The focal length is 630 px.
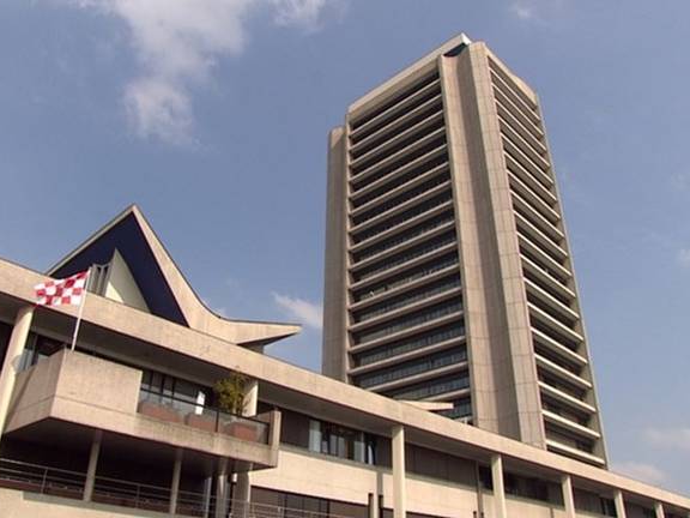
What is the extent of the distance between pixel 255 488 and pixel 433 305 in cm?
4833

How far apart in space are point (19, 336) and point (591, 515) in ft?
144

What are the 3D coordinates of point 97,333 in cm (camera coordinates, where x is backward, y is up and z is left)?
(-2372, -287, 949)

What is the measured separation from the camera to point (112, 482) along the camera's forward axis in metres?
23.4

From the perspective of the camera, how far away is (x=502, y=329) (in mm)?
65470

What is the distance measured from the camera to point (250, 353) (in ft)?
90.3

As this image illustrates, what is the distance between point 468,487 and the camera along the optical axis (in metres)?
38.4

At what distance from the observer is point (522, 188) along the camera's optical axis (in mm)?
78025

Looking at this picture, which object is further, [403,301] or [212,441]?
[403,301]

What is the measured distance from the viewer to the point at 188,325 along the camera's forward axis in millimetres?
31691

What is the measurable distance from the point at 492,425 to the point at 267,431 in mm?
42820

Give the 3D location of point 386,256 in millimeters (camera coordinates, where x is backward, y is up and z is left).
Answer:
(-79260, 373, -5214)

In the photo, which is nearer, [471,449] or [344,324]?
[471,449]

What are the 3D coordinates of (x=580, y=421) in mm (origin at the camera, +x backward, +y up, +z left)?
(-70715, -18138, -26277)

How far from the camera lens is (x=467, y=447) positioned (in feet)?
122

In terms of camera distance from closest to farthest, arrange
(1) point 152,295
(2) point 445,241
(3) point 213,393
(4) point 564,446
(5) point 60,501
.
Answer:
(5) point 60,501, (3) point 213,393, (1) point 152,295, (4) point 564,446, (2) point 445,241

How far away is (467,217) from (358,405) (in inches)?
1834

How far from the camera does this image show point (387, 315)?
247ft

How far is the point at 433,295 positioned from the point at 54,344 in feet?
178

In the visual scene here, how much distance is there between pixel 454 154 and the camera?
7758cm

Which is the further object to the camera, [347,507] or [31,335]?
[347,507]

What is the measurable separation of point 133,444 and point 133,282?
14353mm

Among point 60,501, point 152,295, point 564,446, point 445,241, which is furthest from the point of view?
point 445,241
